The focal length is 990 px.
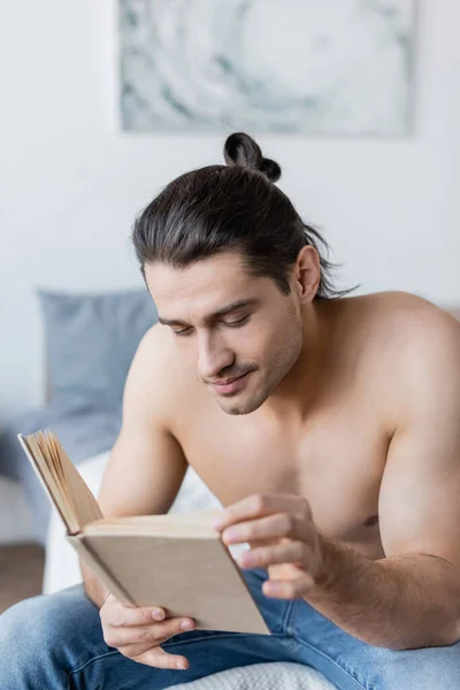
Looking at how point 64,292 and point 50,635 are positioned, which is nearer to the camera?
point 50,635

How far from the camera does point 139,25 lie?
114 inches

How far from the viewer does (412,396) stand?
52.2 inches

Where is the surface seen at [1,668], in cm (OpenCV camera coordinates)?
(-29, 41, 125)

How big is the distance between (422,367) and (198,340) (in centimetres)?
32

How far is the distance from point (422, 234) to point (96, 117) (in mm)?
1076

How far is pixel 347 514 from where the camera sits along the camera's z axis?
143cm

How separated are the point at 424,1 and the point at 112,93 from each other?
100cm

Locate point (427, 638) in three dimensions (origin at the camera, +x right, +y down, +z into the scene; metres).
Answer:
(0.24, 0.35, 1.19)

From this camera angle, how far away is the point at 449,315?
1412 millimetres

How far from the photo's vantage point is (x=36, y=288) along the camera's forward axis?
3.00m

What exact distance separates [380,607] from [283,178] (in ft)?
6.93

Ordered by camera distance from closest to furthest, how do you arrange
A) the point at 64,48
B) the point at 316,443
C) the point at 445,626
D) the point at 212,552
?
the point at 212,552 → the point at 445,626 → the point at 316,443 → the point at 64,48

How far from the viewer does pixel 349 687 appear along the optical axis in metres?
1.30

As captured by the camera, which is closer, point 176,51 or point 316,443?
point 316,443

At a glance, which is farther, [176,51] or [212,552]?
[176,51]

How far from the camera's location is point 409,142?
10.1 feet

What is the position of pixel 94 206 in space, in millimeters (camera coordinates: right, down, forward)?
(-409, -419, 2988)

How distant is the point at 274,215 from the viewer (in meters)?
1.32

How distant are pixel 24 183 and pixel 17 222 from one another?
0.12m

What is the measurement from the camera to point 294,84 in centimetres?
300

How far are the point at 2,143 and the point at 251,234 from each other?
1852 millimetres

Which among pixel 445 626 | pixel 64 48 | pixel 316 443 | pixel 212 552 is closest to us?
pixel 212 552
